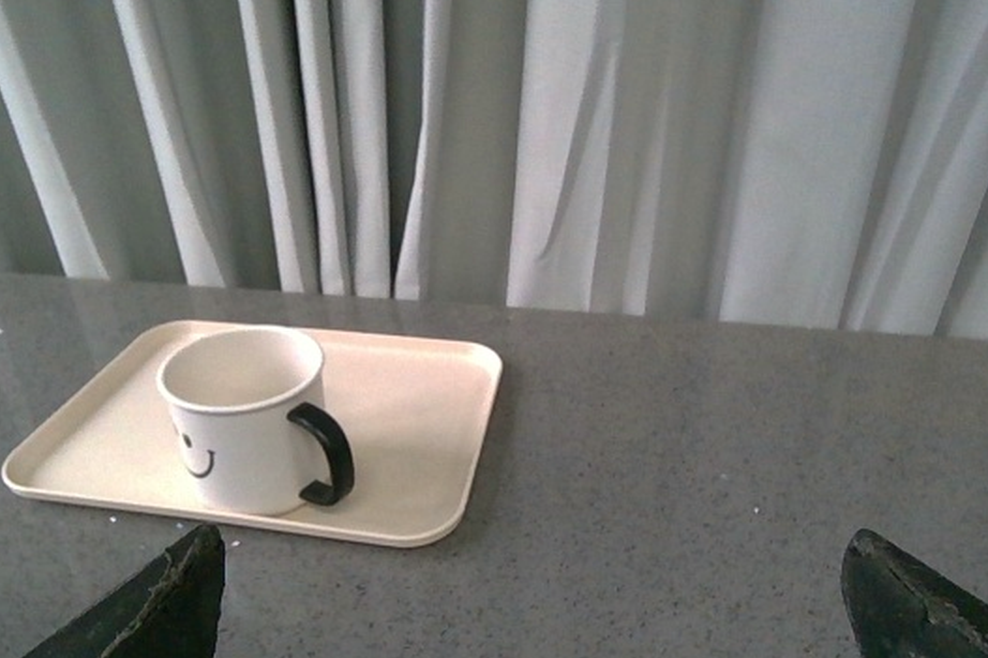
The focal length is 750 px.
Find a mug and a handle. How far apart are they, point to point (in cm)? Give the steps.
Mug: pixel (240, 390), depth ≈ 48.4 cm
Handle: pixel (308, 415), depth ≈ 41.7 cm
Gap in the image plane ≈ 6.0 cm
Depth gap = 48.4 − 41.7 = 6.7 cm
Straight-line distance = √(gap in the image plane² + depth gap²) = √(6.0² + 6.7²) = 9.0 cm
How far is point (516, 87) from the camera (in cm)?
60.6
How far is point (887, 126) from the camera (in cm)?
53.8
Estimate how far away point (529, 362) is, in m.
0.61
